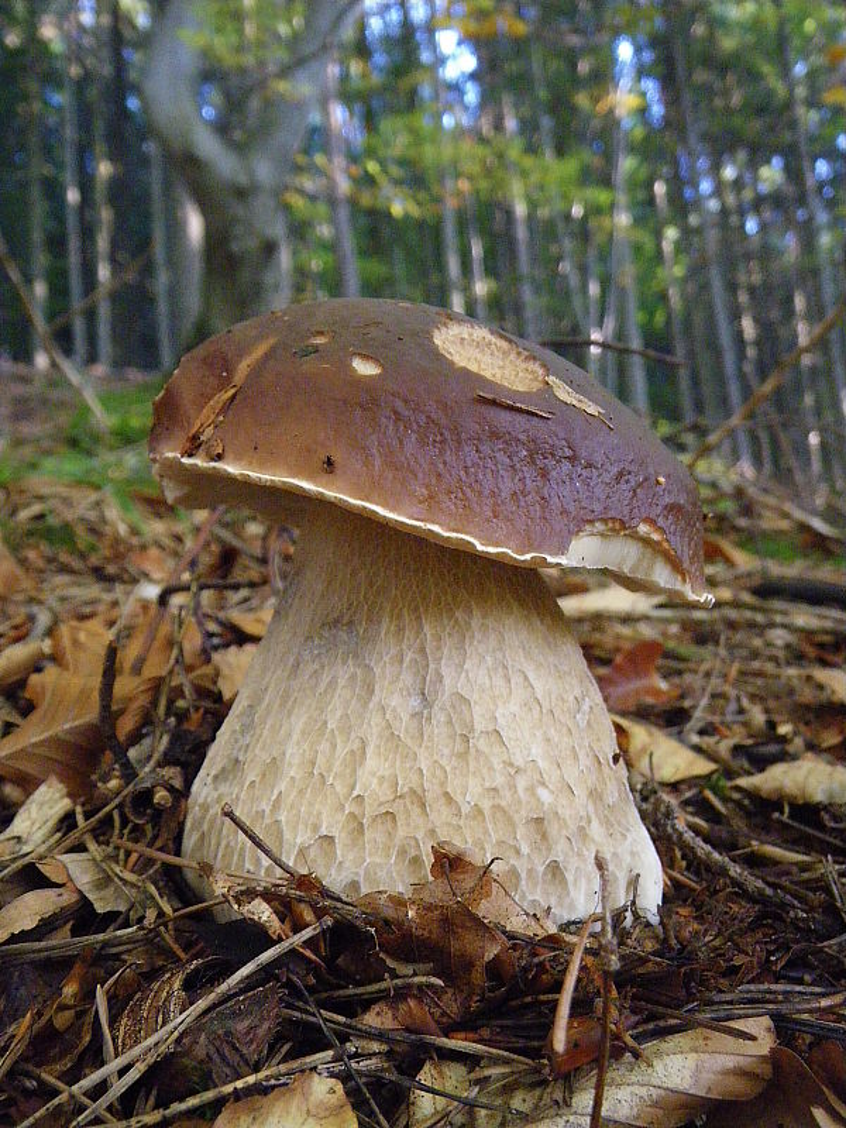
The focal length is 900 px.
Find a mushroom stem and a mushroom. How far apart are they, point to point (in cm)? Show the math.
Mushroom stem: at (420, 731), depth ≈ 21.8 cm
Mushroom: at (425, 595), depth ≈ 23.0 cm
Offset across the image ≈ 3.2 cm
Depth offset = 23.0 - 21.8 = 1.2 cm
Distance = √(offset across the image² + depth offset²) = √(3.2² + 1.2²) = 3.4 cm
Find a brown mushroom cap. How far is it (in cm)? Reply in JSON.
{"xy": [429, 439], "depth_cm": 19.0}
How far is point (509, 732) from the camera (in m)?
0.22
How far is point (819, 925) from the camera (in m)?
0.23
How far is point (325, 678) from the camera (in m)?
0.23
